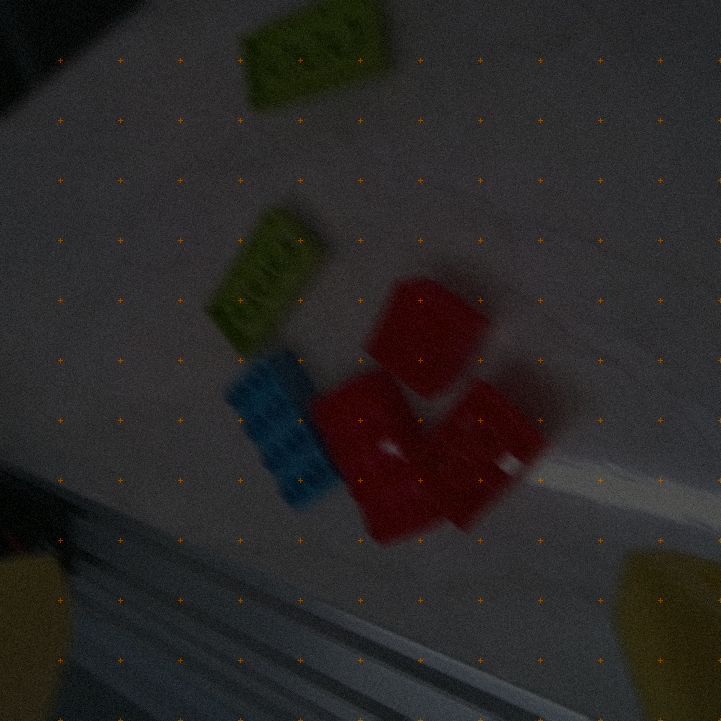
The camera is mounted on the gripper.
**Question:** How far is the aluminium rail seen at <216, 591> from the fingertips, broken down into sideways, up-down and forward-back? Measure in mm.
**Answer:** Left: 62 mm; down: 216 mm; forward: 199 mm.

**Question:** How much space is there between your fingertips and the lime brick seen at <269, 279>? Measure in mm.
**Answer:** 213 mm.

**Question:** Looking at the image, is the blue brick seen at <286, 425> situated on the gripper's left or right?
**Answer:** Left.

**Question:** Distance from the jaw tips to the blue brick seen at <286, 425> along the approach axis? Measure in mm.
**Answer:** 177 mm.

